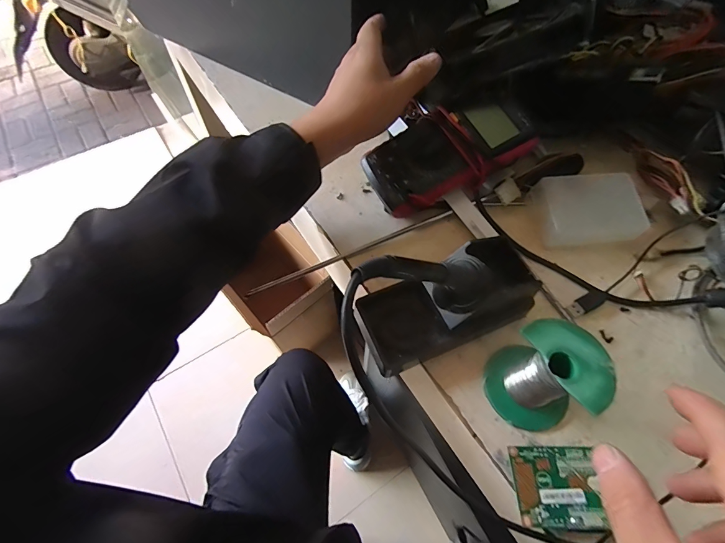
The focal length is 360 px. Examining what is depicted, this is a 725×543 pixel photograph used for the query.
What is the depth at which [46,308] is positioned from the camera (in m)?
0.221

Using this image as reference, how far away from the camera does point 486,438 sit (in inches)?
11.46

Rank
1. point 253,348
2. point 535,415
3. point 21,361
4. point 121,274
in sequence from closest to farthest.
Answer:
point 21,361 < point 121,274 < point 535,415 < point 253,348

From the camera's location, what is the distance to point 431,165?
36.4 centimetres

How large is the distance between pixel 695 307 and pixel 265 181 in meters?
0.407

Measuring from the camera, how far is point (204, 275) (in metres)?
0.291

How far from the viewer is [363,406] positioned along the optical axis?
0.943m

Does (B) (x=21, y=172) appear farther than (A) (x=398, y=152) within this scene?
Yes

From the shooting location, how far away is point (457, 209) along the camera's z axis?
1.271 ft

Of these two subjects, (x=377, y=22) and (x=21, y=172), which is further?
(x=21, y=172)

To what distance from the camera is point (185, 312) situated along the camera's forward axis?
0.962ft

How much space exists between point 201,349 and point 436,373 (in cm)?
92.4

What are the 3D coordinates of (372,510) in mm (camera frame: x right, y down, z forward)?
(24, 590, 895)

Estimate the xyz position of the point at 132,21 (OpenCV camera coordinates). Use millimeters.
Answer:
(-888, -967, 1401)

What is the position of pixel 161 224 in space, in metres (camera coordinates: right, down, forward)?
(-0.148, -0.035, 0.267)

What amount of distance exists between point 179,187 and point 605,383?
0.339 m

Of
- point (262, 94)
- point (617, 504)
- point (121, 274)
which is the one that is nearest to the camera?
point (617, 504)

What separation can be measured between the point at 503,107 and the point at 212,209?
30.3 centimetres

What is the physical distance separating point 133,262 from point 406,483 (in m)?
0.913

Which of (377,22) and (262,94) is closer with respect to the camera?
(377,22)

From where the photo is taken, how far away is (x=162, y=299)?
0.270 m

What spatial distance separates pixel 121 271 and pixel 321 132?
182 millimetres

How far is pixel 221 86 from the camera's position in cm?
49.7
